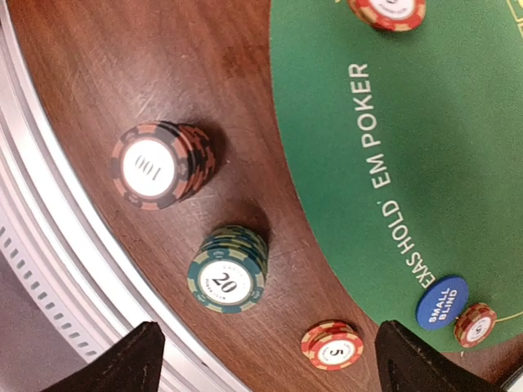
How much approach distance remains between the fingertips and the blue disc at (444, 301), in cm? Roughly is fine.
around 6 centimeters

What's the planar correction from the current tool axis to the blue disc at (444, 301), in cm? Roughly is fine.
13 centimeters to the right; 5 centimeters down

